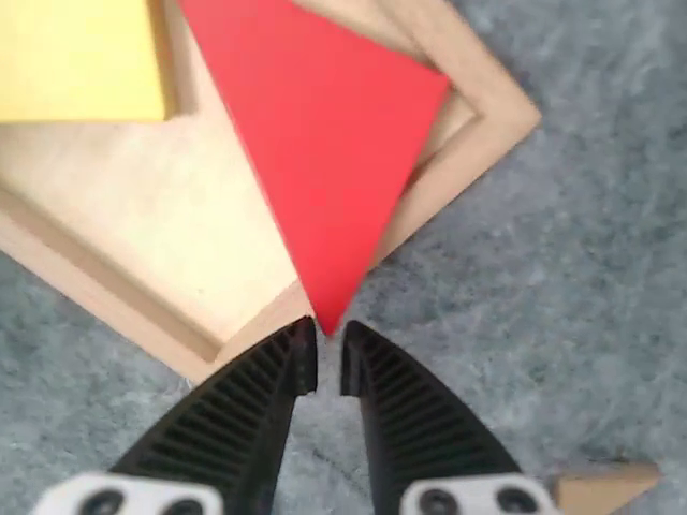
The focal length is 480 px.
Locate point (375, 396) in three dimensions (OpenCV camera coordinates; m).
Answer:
(0.004, 0.028, 0.098)

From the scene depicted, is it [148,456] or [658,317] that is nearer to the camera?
[148,456]

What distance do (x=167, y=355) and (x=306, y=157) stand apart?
0.078 metres

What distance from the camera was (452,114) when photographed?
0.392ft

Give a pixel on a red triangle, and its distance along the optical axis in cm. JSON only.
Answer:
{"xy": [323, 141], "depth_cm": 11.8}

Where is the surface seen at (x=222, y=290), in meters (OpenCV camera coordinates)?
(-0.039, 0.010, 0.143)

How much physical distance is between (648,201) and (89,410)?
18.5 centimetres

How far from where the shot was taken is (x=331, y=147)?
0.118 metres

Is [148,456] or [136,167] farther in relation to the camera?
[136,167]

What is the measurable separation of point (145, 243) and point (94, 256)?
0.016 metres

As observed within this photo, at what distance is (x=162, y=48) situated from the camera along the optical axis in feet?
0.370

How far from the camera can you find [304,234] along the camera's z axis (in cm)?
12.5

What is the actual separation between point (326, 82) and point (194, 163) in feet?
0.135

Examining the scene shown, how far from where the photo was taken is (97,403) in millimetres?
163

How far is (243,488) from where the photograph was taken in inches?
3.00

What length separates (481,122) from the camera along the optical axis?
0.114m

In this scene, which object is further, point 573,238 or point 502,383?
point 502,383

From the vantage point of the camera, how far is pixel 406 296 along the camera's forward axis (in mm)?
144
